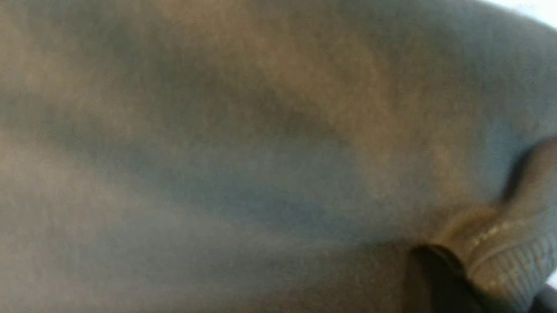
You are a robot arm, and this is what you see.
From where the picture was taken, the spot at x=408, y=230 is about 12 centimeters away.
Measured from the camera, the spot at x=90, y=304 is 12 centimeters away.
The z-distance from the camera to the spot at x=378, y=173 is 12 centimeters.
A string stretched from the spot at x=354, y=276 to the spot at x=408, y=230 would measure 2 centimeters.
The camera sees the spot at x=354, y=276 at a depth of 12 centimeters.
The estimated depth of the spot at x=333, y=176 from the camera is 12 centimeters.
